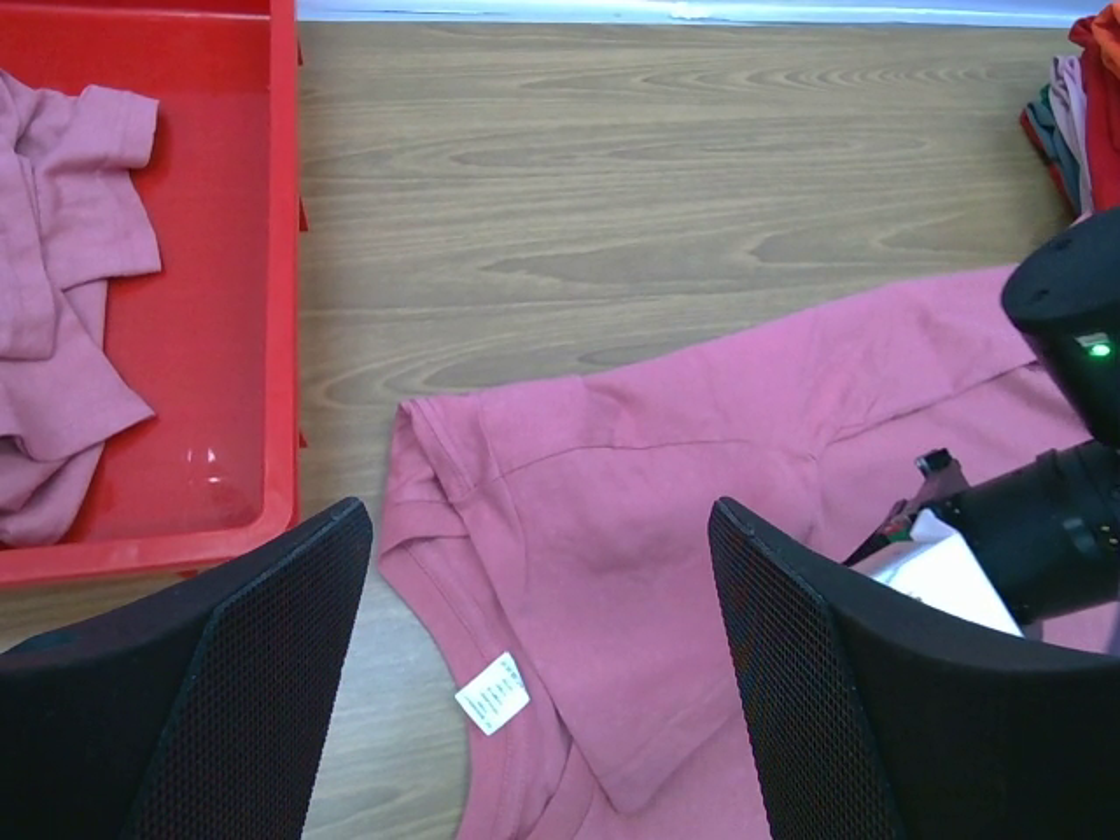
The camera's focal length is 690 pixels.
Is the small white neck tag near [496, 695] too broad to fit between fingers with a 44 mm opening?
Nope.
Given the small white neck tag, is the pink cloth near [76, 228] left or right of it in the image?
Left.
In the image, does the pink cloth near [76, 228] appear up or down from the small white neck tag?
Up.
